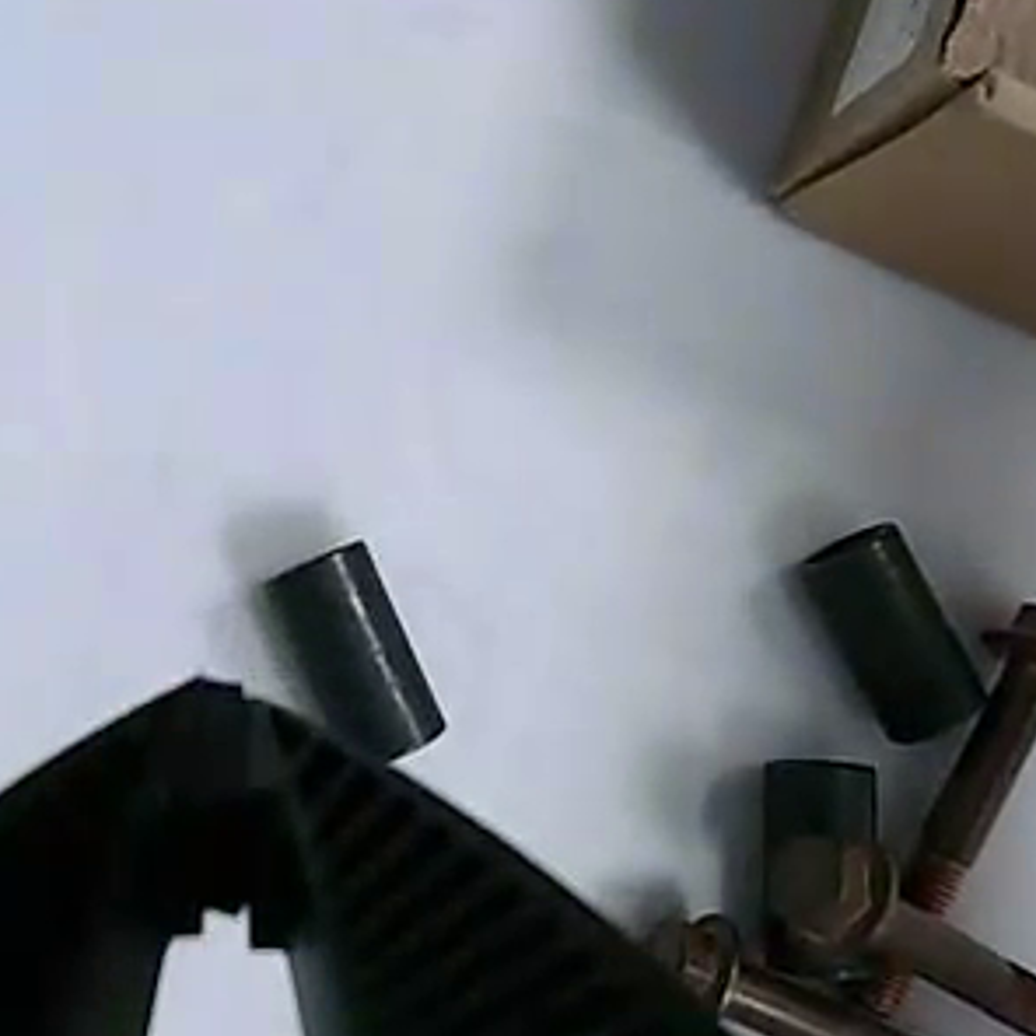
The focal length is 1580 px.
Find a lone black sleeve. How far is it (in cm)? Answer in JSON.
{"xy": [355, 649], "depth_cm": 24.3}
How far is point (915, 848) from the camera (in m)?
0.269
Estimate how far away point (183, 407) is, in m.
0.263
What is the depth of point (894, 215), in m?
0.263
